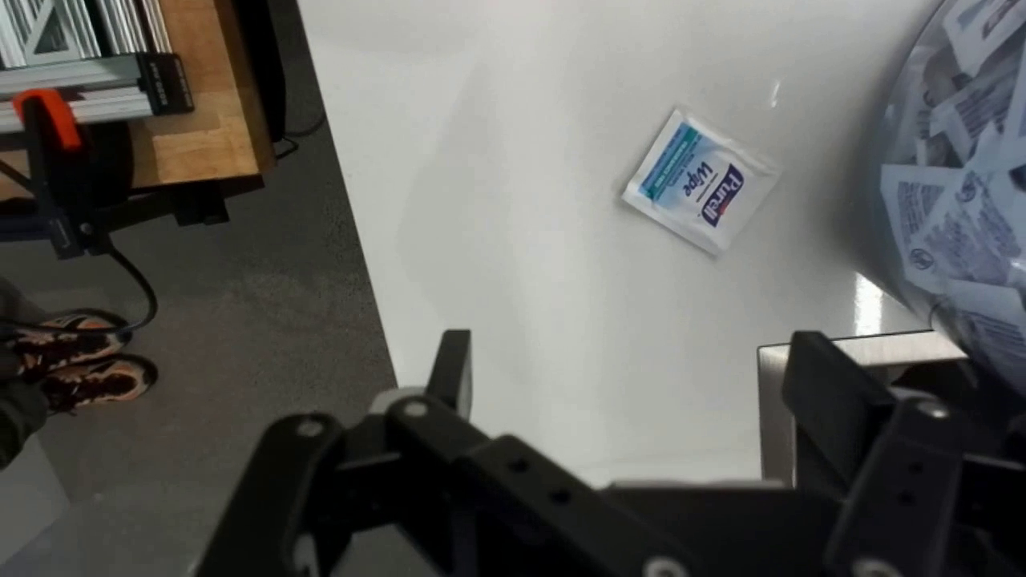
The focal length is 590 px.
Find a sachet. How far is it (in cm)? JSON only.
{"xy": [699, 183], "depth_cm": 27.9}
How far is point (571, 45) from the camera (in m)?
0.266
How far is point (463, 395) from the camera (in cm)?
13.6
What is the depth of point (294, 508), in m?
0.088
